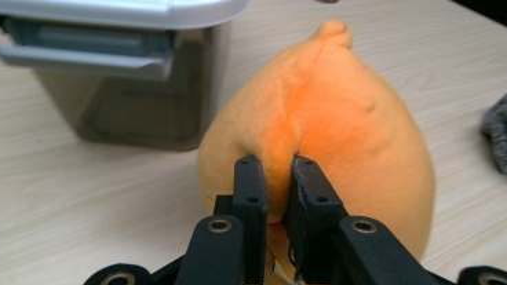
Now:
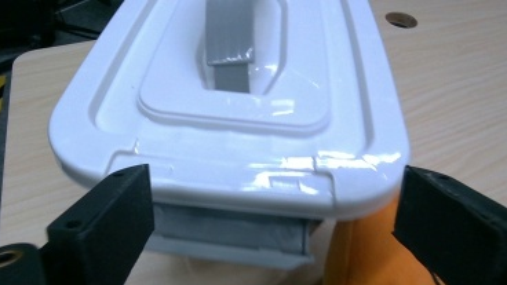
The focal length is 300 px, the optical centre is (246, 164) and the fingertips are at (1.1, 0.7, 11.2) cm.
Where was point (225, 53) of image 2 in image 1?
out of view
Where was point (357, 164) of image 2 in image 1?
out of view
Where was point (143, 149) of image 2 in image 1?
out of view
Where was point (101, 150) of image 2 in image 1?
out of view
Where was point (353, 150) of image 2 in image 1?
out of view
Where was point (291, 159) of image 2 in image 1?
out of view
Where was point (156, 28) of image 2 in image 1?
out of view
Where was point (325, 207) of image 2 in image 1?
[161, 12]
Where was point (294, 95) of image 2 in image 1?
out of view
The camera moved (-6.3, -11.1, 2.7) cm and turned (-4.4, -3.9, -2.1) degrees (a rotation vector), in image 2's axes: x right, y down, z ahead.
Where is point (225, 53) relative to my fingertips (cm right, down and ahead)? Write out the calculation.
Match in image 1: out of view, so can't triangulate
Depth ≈ 15.2 cm
Right of the camera = (x - centre x) × depth / focal length = (225 - 246) × 15.2 / 300 = -1.1 cm
Down from the camera = (y - centre y) × depth / focal length = (53 - 164) × 15.2 / 300 = -5.6 cm
Offset = (right, down, depth) - fingertips = (-1.1, -5.6, 15.2) - (1.1, 0.7, 11.2) = (-2.2, -6.3, 4.0) cm
Between the fingers? no
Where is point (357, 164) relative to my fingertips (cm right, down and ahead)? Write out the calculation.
Match in image 1: out of view, so can't triangulate
Depth ≈ 12.8 cm
Right of the camera = (x - centre x) × depth / focal length = (357 - 246) × 12.8 / 300 = 4.7 cm
Down from the camera = (y - centre y) × depth / focal length = (164 - 164) × 12.8 / 300 = 0.0 cm
Offset = (right, down, depth) - fingertips = (4.7, 0.0, 12.8) - (1.1, 0.7, 11.2) = (3.6, -0.7, 1.6) cm
Between the fingers? no
